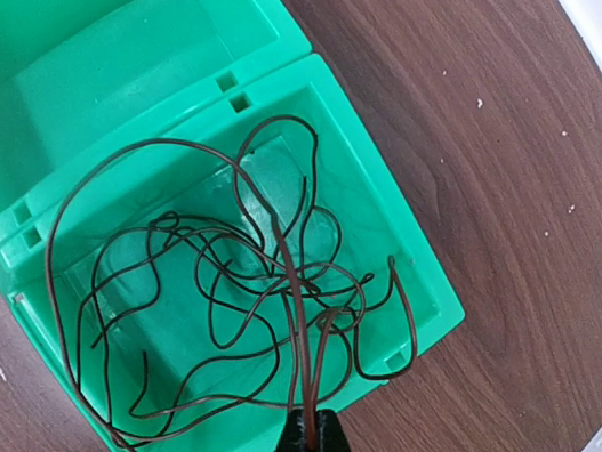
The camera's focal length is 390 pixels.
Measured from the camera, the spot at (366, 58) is 22.1cm away.
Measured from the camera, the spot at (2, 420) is 17.8cm away.
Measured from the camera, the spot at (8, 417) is 17.9cm away.
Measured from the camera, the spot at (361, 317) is 16.7cm away.
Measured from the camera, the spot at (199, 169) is 16.4cm away.
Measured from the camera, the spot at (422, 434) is 22.6cm away.
